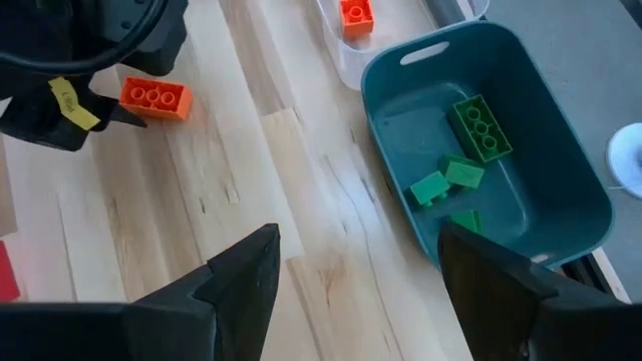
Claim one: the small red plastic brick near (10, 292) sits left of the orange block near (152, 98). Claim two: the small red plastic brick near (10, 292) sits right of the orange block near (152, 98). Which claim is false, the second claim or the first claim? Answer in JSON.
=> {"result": "the second claim"}
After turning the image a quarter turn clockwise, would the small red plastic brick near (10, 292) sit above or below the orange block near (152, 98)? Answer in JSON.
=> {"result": "above"}
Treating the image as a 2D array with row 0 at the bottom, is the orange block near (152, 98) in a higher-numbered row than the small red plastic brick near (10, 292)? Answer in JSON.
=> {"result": "yes"}
